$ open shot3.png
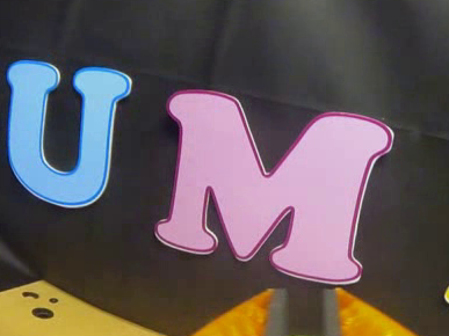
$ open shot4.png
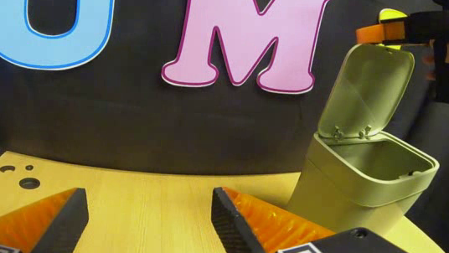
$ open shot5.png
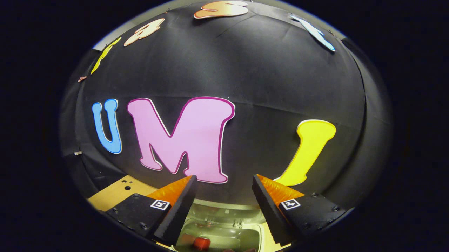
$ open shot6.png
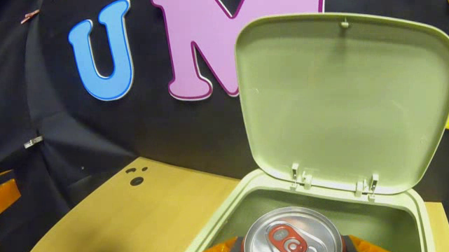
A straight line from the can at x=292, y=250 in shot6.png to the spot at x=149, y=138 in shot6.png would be 64.4 centimeters long.
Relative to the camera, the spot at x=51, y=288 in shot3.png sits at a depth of 88.8 centimeters.
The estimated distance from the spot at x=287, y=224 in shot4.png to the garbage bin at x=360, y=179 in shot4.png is 26.0 centimeters.
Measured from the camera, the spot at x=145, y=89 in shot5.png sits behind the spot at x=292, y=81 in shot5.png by 3.6 centimeters.
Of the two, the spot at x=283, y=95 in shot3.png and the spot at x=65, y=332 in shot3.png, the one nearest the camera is the spot at x=283, y=95 in shot3.png.
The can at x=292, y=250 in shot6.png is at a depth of 10.4 centimeters.
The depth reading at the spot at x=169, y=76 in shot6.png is 47.1 centimeters.
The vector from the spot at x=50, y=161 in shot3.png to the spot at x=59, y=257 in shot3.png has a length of 26.3 centimeters.
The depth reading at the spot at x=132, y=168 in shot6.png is 83.2 centimeters.
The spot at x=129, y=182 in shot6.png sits 73.9 centimeters from the camera.
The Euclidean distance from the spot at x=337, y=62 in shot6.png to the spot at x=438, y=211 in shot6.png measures 57.2 centimeters.
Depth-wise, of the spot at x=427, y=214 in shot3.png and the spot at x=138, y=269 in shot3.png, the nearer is the spot at x=427, y=214 in shot3.png.
